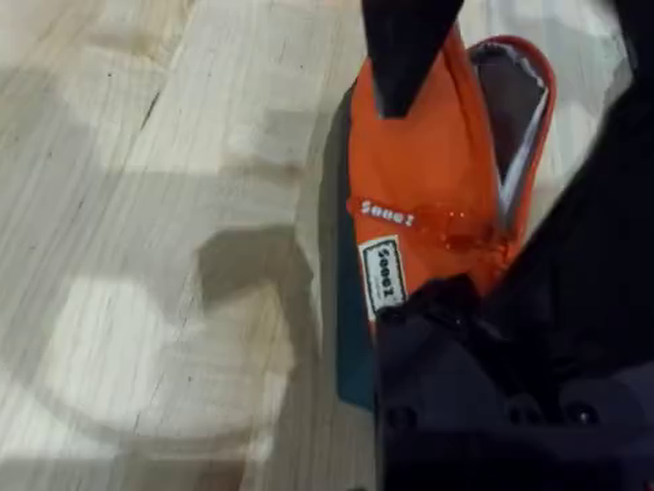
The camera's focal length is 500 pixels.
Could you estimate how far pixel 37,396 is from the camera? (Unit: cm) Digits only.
20.8
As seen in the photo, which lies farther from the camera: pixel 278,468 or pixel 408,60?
pixel 278,468
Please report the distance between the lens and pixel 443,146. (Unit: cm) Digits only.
21.4
